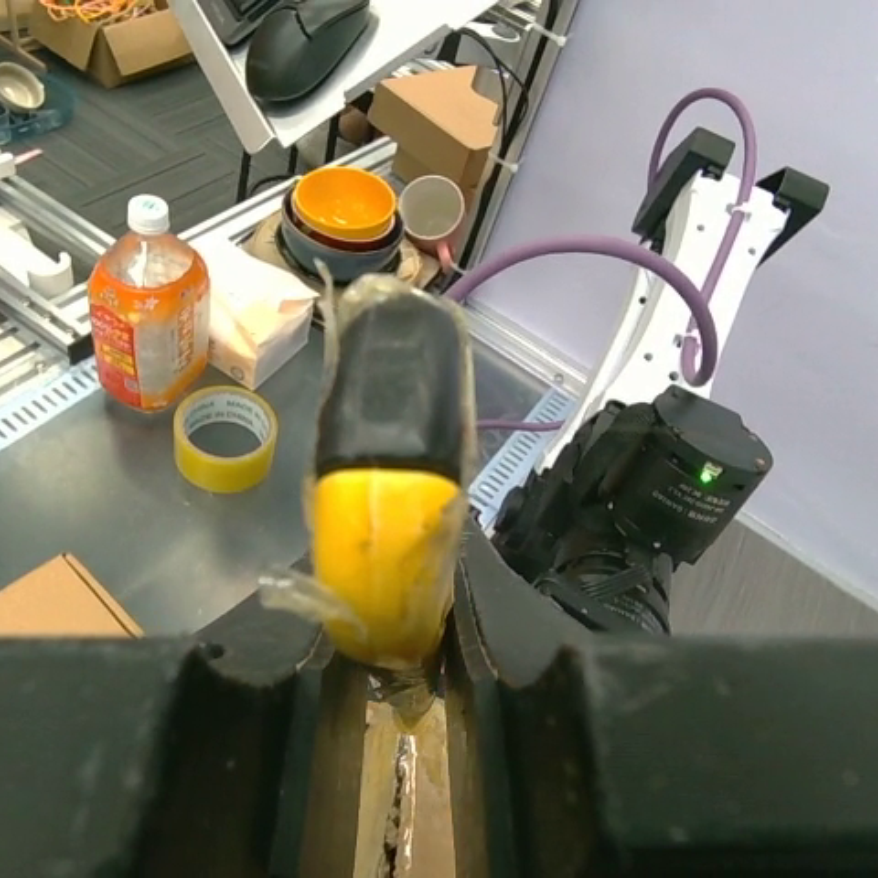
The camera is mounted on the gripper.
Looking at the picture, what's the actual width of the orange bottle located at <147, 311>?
9.7 cm

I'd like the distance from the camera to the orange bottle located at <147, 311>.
57.6 cm

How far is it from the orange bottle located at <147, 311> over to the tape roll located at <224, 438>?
14.3 cm

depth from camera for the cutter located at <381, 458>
6.7 cm

